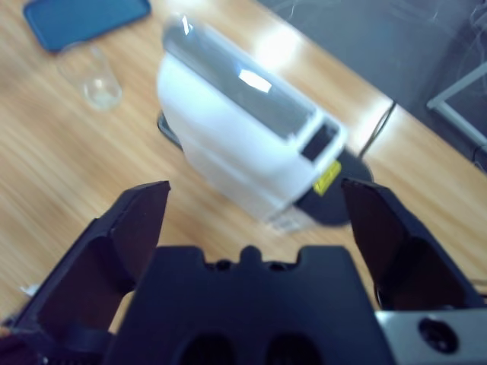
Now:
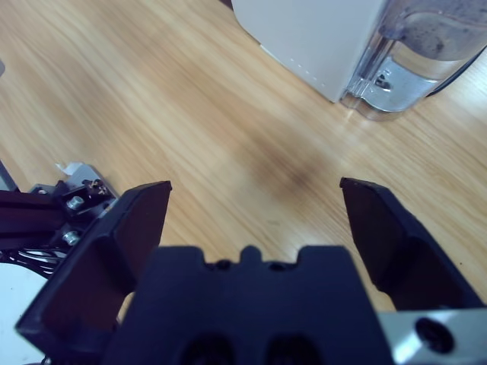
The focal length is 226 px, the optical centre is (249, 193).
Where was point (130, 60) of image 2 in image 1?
[93, 186]
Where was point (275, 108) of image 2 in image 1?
[218, 226]
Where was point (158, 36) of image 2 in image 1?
[119, 166]
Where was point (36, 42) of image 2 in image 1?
out of view
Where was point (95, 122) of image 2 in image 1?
[58, 242]
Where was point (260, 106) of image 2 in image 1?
[207, 225]
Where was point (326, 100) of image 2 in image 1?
[252, 219]
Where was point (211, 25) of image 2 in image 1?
[165, 161]
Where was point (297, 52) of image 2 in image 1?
[232, 195]
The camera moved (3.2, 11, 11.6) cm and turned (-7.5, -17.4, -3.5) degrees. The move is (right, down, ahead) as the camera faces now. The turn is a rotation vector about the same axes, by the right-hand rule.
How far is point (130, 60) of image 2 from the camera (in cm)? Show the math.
Same point in image 1: (93, 186)
Lens distortion: small
Without the rotation = (93, 186) rotated by (7.5, 17.4, 3.5) degrees = (179, 153)
Shift in y = 153 - 60 = 93 px
Pixels from centre = 153 - 193 = -40 px
Depth = (focal length * move down - pixels from centre * move ahead) / shift = (226 * 11 - (-40) * 11.6) / 93 = (2486 - (-464)) / 93 = 2950 / 93 = 31.7 cm
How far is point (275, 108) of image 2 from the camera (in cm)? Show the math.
Same point in image 1: (218, 226)
Lens distortion: small
Without the rotation = (218, 226) rotated by (7.5, 17.4, 3.5) degrees = (286, 196)
Shift in y = 196 - 108 = 88 px
Pixels from centre = 196 - 193 = 3 px
Depth = (focal length * move down - pixels from centre * move ahead) / shift = (226 * 11 - 3 * 11.6) / 88 = (2486 - 34.8) / 88 = 2451.2 / 88 = 27.9 cm
